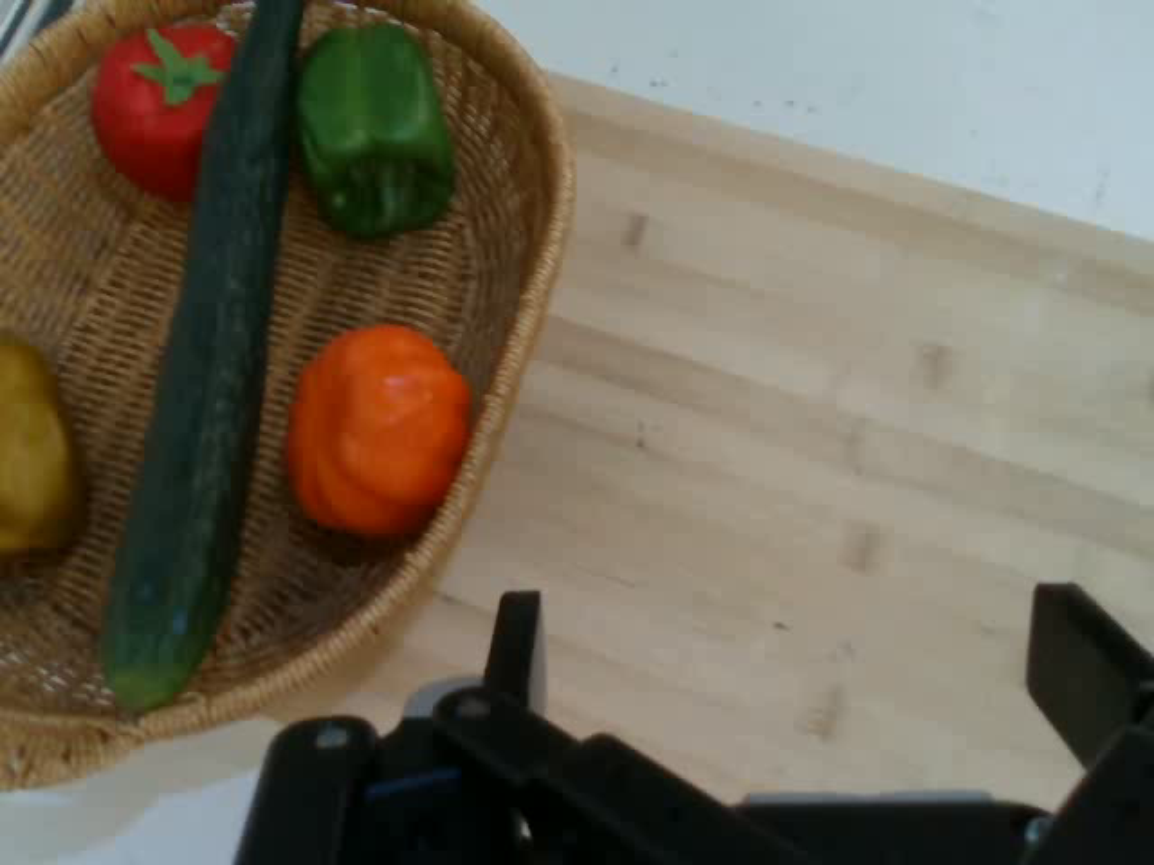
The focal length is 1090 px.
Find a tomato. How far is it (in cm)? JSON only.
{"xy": [159, 100], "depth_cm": 47.0}
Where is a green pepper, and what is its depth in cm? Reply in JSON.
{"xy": [372, 125], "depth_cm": 46.6}
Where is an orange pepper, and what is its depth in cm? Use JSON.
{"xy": [375, 427], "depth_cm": 40.3}
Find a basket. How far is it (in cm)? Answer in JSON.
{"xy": [541, 233], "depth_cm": 46.0}
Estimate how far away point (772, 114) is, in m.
0.585
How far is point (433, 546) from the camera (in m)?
0.392
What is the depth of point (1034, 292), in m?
0.521
